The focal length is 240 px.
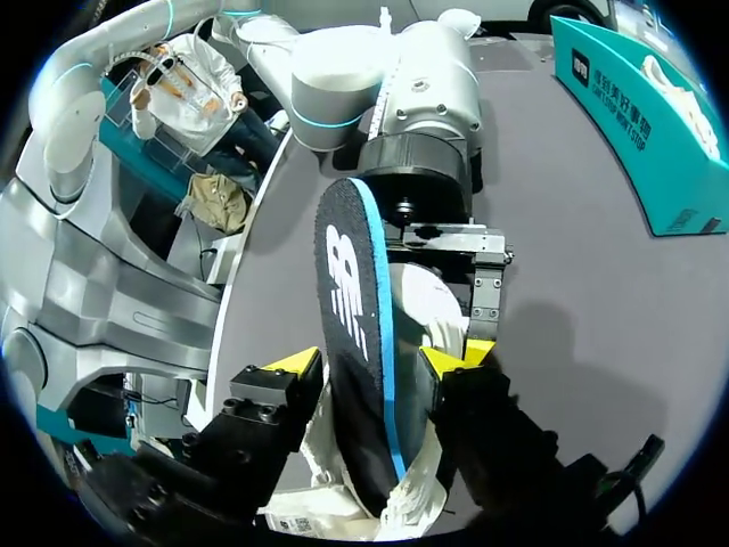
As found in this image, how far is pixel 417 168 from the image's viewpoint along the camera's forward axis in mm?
113

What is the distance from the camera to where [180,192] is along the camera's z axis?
1558mm

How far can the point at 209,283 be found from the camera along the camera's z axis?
87.2 centimetres

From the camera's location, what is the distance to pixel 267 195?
447mm

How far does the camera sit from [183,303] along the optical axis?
0.520 m

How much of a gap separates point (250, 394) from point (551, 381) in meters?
0.216

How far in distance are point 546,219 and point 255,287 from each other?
398 mm

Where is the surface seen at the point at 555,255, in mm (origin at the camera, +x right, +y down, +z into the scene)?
(177, -6, 181)

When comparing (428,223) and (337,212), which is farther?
(428,223)

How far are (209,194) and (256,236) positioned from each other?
4.860 ft

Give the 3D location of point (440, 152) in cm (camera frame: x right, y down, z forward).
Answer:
(3.8, -6.0, 11.7)

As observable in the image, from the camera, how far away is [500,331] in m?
0.183

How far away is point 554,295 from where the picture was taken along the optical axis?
0.557ft

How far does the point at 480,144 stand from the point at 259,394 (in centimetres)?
23.8

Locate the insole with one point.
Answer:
[347, 298]

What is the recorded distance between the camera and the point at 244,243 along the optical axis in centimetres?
41.9

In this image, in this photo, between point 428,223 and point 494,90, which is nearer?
point 428,223

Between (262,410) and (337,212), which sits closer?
(262,410)
